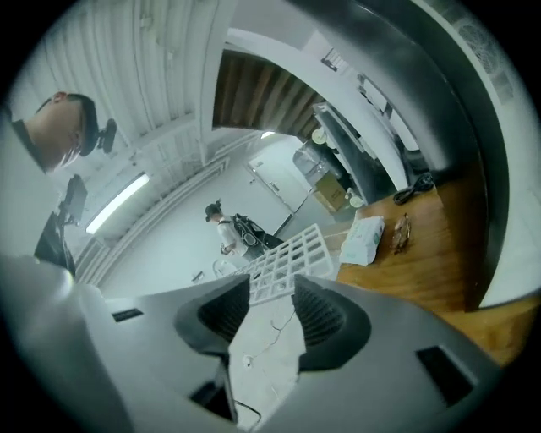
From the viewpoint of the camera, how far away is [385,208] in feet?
1.33

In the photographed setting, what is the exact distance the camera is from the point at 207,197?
2.83 m

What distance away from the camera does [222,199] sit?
2952mm

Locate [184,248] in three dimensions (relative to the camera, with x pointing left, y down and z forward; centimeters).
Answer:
(175.8, 67.5, 236.5)

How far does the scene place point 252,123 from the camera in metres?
2.11

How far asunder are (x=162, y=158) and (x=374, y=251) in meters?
2.72

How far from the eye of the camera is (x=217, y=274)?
7.633ft

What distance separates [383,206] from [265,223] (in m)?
2.79

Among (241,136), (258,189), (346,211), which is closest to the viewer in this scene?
(346,211)

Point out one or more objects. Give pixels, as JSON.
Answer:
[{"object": "shelf", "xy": [291, 258]}]

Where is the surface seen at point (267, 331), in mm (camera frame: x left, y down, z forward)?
(17, 1415, 1251)

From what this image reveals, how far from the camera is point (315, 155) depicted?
190.4cm

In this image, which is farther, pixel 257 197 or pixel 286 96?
pixel 257 197

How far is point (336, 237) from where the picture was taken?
53.80 inches

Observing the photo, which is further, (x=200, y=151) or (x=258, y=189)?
(x=258, y=189)

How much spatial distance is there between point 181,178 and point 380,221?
3279 millimetres

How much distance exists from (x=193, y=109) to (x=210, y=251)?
2.61m

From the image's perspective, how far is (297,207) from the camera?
3635mm
